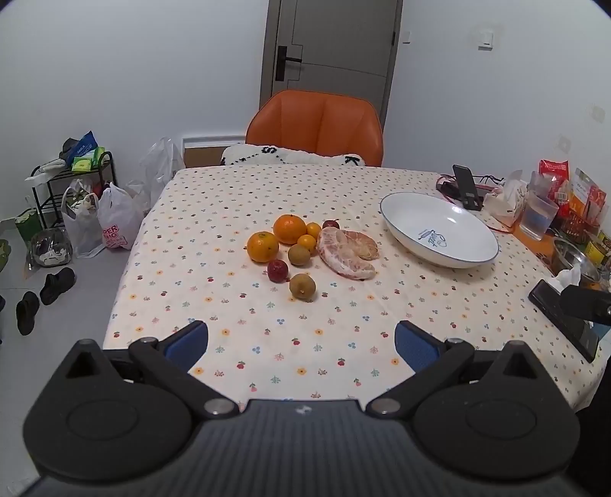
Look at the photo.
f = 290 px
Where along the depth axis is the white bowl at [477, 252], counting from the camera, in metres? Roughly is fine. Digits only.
0.40

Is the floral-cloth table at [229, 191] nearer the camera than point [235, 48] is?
yes

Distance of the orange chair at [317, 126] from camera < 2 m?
yes

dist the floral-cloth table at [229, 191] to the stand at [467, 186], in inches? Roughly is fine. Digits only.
21

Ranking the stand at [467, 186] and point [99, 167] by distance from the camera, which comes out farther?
point [99, 167]

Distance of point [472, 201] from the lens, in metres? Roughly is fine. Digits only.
0.58

